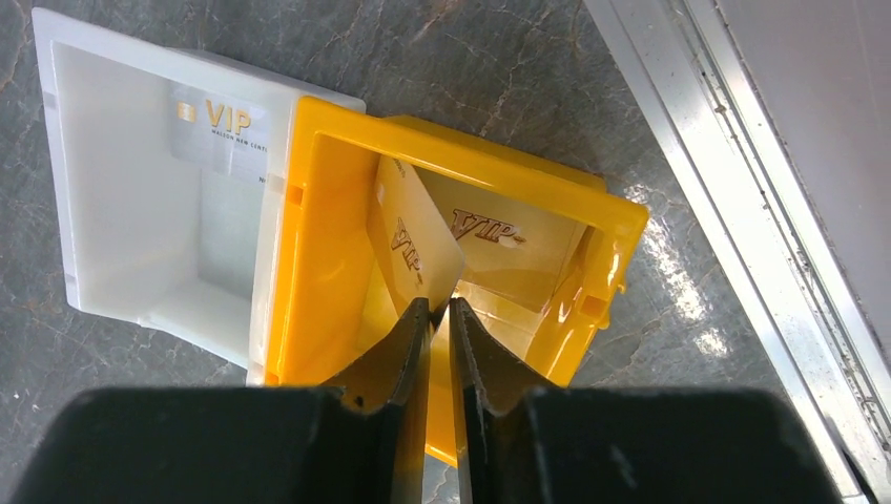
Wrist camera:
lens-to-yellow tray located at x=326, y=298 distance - 8 in
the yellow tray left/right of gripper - left
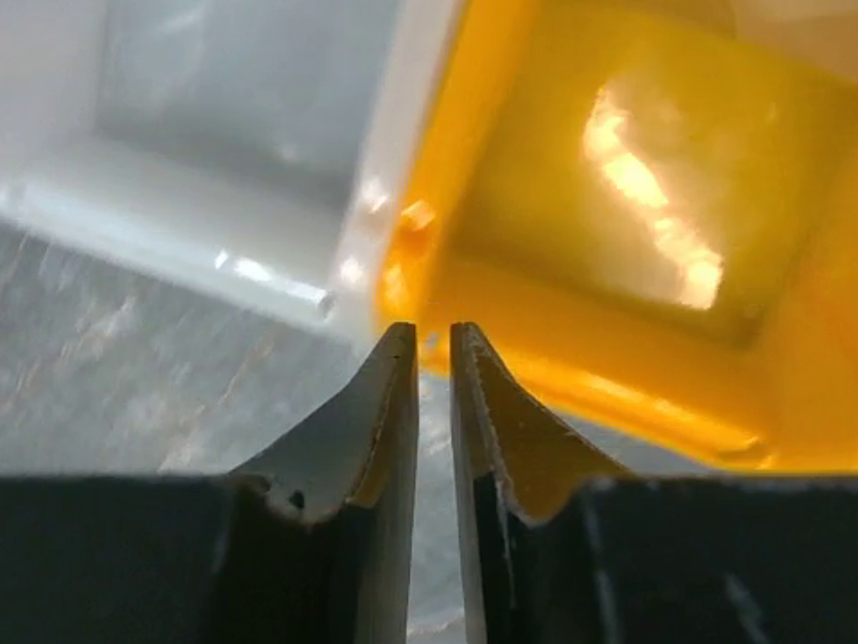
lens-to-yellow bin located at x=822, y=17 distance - 7 in
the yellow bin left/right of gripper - right
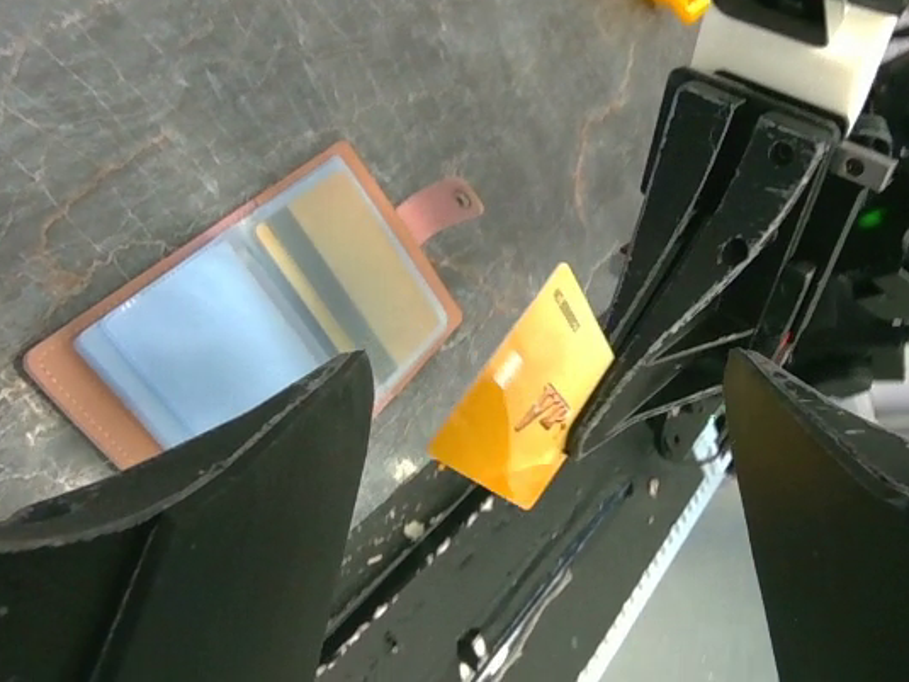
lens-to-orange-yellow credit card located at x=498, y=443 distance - 7 in
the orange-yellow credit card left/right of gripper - left
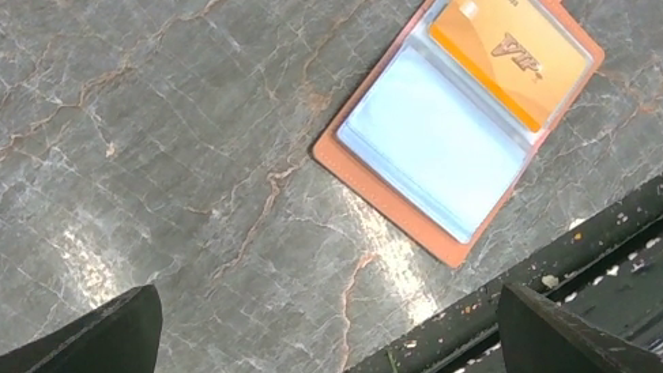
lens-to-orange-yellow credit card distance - 13 in
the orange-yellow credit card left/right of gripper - right
